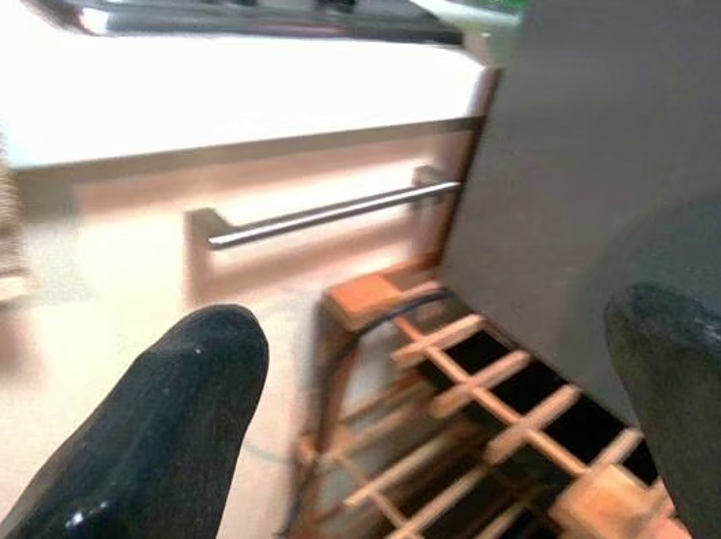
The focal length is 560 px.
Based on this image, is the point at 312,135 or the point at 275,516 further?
the point at 275,516

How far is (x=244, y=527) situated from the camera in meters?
0.535

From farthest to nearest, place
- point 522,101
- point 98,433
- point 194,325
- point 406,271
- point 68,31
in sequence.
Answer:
point 406,271, point 522,101, point 68,31, point 194,325, point 98,433

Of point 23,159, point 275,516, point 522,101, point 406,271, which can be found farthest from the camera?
point 275,516

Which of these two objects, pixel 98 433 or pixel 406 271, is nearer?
pixel 98 433

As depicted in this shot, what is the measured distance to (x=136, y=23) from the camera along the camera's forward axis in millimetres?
275

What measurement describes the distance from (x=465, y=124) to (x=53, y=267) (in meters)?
0.271

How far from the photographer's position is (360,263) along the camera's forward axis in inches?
16.29

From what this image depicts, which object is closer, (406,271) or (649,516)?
(649,516)

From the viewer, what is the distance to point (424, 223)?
428 millimetres

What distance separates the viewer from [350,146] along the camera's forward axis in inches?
13.52

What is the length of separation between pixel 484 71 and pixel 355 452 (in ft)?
1.161

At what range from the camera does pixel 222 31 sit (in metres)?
0.301

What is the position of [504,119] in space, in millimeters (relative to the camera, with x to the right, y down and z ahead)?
(98, -102, 372)

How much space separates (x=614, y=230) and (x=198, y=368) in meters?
0.307

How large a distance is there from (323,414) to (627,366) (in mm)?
417

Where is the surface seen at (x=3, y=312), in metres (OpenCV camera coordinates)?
(-0.165, 0.020, 0.265)

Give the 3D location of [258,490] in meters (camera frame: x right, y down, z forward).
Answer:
(-0.093, 0.202, 0.509)

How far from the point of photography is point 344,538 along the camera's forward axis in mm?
612

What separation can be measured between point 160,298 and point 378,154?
0.525 ft

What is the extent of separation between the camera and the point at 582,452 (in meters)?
0.337

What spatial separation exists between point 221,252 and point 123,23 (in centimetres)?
12.7

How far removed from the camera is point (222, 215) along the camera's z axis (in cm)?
31.3
